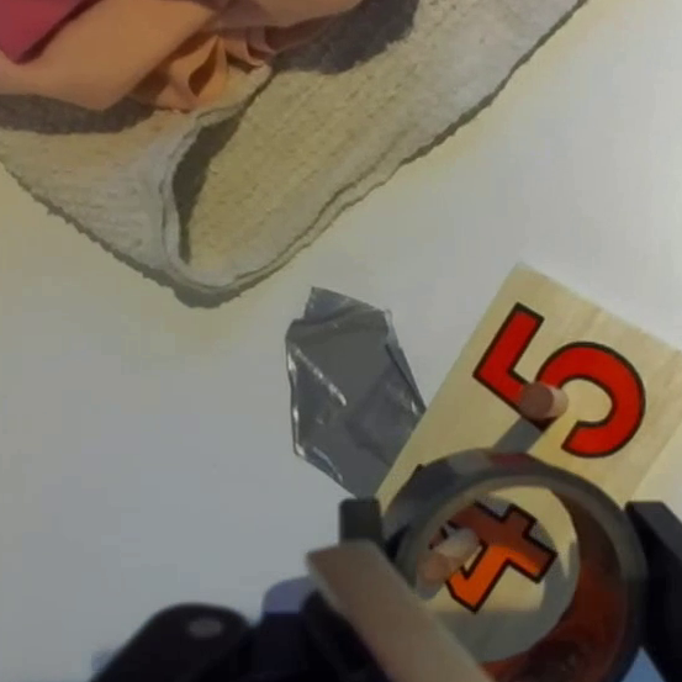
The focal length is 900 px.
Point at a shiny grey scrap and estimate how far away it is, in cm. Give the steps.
Pixel: (352, 389)
Endpoints: (301, 458), (389, 315)
Size in the image = √((389 − 301)² + (458 − 315)²) = 168 px
Real size ≈ 4.6 cm
Depth = focal length × real size ÷ size in the image = 900 × 4.6 ÷ 168 = 24.6 cm
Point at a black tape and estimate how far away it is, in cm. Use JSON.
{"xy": [602, 596], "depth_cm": 16.4}
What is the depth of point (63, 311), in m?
0.278
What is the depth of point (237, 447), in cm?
25.9
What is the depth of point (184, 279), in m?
0.247
